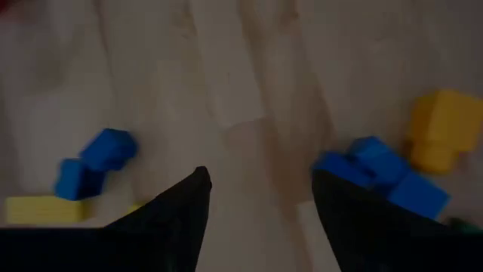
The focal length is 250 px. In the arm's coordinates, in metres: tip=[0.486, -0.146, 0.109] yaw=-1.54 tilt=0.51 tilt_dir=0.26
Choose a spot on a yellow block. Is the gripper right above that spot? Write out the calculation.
Yellow block: pixel (445, 128)
Going straight down, the gripper lands at: (270, 178)
Gap right in the picture: about 0.119 m
Gap up in the picture: about 0.032 m
Picture right, in the arm's axes = (cos(yaw), sin(yaw)) = (cos(-1.54), sin(-1.54)) = (0.031, -1.000)
Picture up, in the arm's axes = (-sin(yaw), cos(yaw)) = (1.000, 0.031)
Move = gap right * picture right + gap up * picture up = 0.119 * (0.031, -1.000) + 0.032 * (1.000, 0.031) = (0.036, -0.118) m
Target = tip + move = (0.486, -0.146) + (0.036, -0.118) = (0.522, -0.264) m
Length of the move = sqrt(0.036^2 + (-0.118)^2) = 0.123 m
Lined up (within 0.02 m)? 0.123 >= 0.02, so no
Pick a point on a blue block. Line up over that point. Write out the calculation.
Blue block: pixel (381, 170)
Going straight down, the gripper lands at: (270, 178)
Gap right in the picture: about 0.076 m
Gap up in the picture: about 0.006 m
Picture right, in the arm's axes = (cos(yaw), sin(yaw)) = (cos(-1.54), sin(-1.54)) = (0.031, -1.000)
Picture up, in the arm's axes = (-sin(yaw), cos(yaw)) = (1.000, 0.031)
Move = gap right * picture right + gap up * picture up = 0.076 * (0.031, -1.000) + 0.006 * (1.000, 0.031) = (0.008, -0.076) m
Target = tip + move = (0.486, -0.146) + (0.008, -0.076) = (0.494, -0.222) m
Length of the move = sqrt(0.008^2 + (-0.076)^2) = 0.076 m
Lined up to begin with (within 0.02 m)? 0.076 >= 0.02, so no
